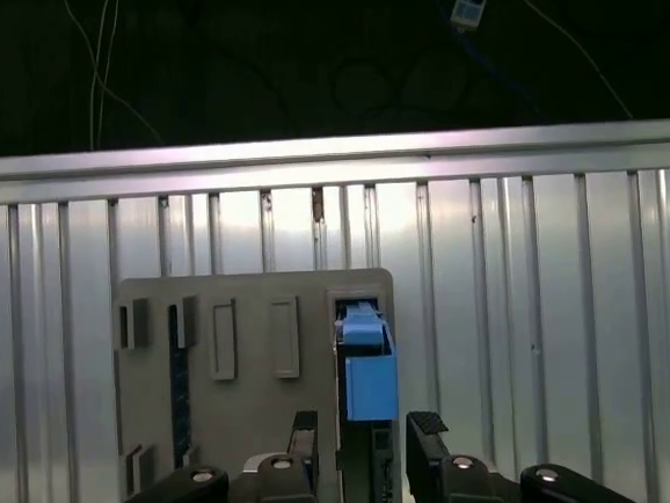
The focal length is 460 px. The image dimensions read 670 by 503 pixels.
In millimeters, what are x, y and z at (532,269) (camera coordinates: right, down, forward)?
(150, 14, 348)

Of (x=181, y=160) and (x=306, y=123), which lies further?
(x=306, y=123)

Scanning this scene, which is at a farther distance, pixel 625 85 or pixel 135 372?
pixel 625 85

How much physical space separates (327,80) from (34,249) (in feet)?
3.171

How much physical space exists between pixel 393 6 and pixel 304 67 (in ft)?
0.921

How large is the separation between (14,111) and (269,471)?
146.8 cm

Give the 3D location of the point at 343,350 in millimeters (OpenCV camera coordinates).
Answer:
(4, 41, 189)

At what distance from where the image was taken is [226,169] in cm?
35.5

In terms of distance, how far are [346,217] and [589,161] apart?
18.9 cm

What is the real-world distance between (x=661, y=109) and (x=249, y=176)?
1.253m

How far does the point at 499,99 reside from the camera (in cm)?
117.3

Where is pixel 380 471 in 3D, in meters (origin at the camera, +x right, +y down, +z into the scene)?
(0.019, 0.092, 0.190)

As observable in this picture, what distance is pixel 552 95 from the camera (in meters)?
1.172

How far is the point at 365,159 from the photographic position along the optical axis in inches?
13.88

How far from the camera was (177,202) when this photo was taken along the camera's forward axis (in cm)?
35.4

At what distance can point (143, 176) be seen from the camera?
0.355m

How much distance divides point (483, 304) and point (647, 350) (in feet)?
0.418

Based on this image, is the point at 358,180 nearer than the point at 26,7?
Yes

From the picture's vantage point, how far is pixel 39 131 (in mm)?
1220

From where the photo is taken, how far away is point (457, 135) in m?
0.349

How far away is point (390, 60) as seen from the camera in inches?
46.62
